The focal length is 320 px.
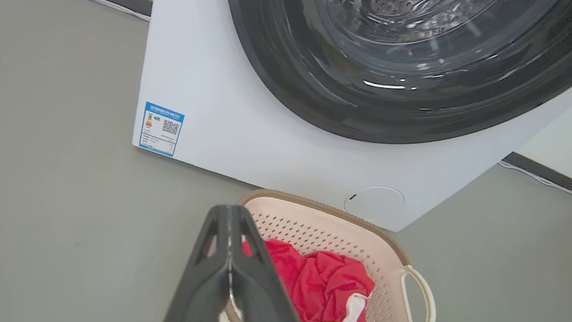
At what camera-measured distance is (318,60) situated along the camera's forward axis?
0.515 meters

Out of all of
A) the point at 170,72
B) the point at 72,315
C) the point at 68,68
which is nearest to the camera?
the point at 72,315

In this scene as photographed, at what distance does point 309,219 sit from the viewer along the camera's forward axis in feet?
1.902

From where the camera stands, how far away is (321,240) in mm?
607

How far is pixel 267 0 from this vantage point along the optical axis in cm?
45.8

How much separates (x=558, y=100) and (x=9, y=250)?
35.10 inches

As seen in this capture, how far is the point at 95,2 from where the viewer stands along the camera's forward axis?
3.543ft

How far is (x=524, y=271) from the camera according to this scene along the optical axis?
1.030 metres

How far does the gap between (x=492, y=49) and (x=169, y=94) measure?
0.525 m

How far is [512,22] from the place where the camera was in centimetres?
50.6

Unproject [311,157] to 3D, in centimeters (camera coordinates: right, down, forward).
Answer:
(4.8, -0.6, 67.9)

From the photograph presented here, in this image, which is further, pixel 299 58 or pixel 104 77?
pixel 104 77

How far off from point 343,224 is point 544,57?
1.198 ft

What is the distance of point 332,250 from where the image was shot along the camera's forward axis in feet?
2.015

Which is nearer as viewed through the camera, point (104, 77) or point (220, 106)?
point (220, 106)

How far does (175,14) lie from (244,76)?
14.4 centimetres

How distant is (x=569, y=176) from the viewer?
1624 mm

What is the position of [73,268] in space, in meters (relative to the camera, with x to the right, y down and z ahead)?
(-0.345, 0.175, 0.467)

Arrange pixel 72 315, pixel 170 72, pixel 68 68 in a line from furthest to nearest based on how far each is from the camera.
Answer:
1. pixel 68 68
2. pixel 170 72
3. pixel 72 315

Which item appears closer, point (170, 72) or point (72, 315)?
point (72, 315)

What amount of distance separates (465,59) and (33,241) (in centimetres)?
74.5

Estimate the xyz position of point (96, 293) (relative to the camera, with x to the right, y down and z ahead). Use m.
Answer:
(-0.302, 0.212, 0.460)

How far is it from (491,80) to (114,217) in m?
0.663
